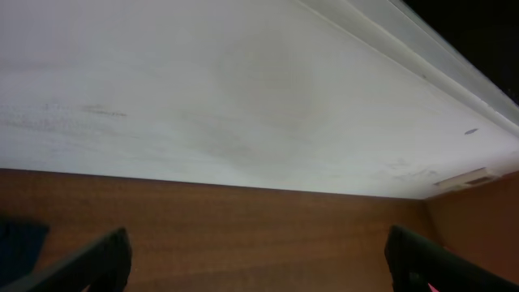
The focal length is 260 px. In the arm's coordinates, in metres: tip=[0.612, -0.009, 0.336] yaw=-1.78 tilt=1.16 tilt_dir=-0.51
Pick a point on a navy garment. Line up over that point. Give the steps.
Navy garment: pixel (22, 235)
Where the gripper would land: below the picture
Error right in the picture ≈ -0.109 m
Error up in the picture ≈ 0.059 m
Picture right, in the arm's axes = (cos(yaw), sin(yaw)) = (cos(-1.78), sin(-1.78)) = (-0.208, -0.978)
Picture up, in the arm's axes = (-sin(yaw), cos(yaw)) = (0.978, -0.208)
Move = error right × picture right + error up × picture up = -0.109 × (-0.208, -0.978) + 0.059 × (0.978, -0.208) = (0.080, 0.094) m
Target = tip + move = (0.612, -0.009) + (0.080, 0.094) = (0.692, 0.085) m
Length of the move = √(0.080² + 0.094²) = 0.123 m
Lined up before the move (within 0.02 m)? 0.123 ≥ 0.02, so no
